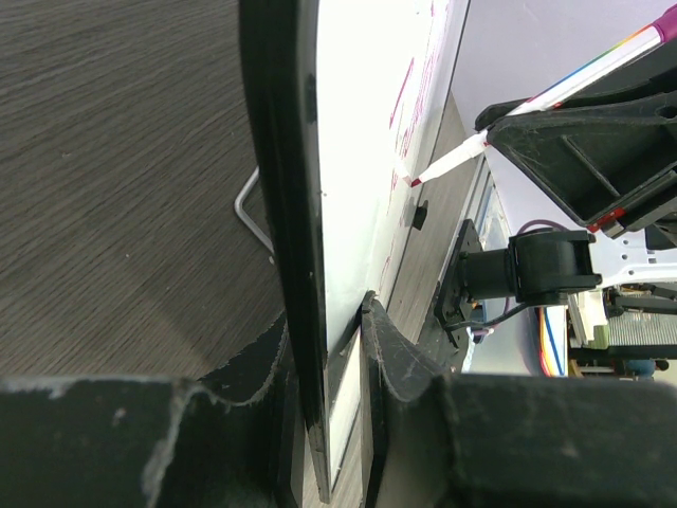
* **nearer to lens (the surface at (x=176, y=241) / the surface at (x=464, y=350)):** The surface at (x=176, y=241).
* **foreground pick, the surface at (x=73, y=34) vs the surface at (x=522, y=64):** The surface at (x=73, y=34).
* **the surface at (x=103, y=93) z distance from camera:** 0.197 meters.
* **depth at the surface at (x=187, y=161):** 0.231 meters.
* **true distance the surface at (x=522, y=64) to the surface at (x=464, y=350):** 0.445 meters.
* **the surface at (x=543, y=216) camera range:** 0.807 meters.
